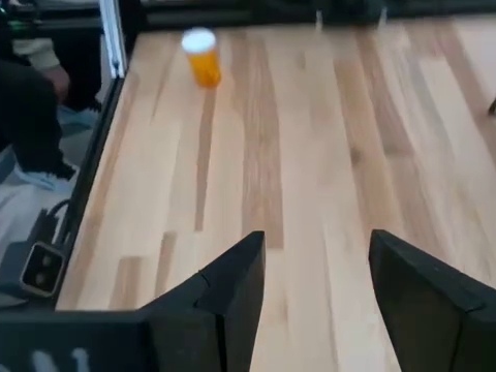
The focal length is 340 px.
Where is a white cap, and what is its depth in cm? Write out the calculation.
Location: (198, 39)
Opposite edges: (182, 40), (215, 40)
Apparent size = 215 − 182 = 33 px
Real size ≈ 4.5 cm
Distance from the camera = focal length × real size ÷ apparent size = 340 × 4.5 ÷ 33 = 46.4 cm
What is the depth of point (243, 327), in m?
0.075
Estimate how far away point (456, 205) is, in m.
0.382
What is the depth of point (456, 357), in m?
0.060
